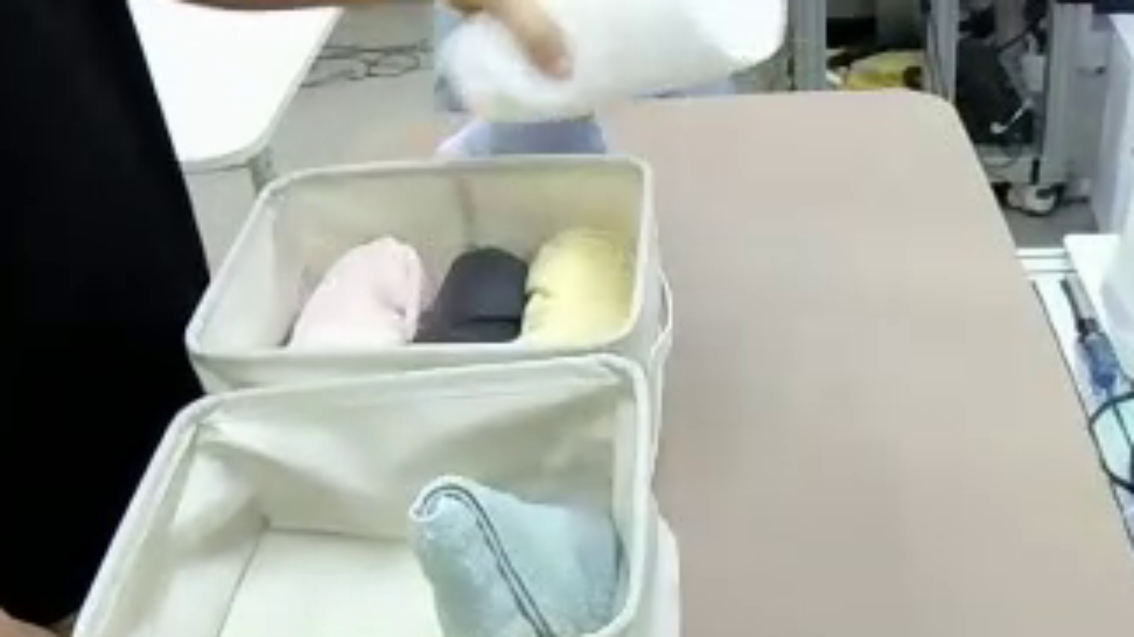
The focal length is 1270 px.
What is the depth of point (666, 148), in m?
1.15
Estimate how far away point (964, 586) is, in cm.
71.0
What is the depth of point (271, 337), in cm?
85.3
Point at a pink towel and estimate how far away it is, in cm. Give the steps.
Position in the image: (365, 306)
Edges: (313, 294), (425, 294)
Span in pixels = 425 - 313 = 112 px
True span ≈ 7.8 cm
Depth = focal length · true span / span in pixels = 1270 · 7.8 / 112 = 88.4 cm
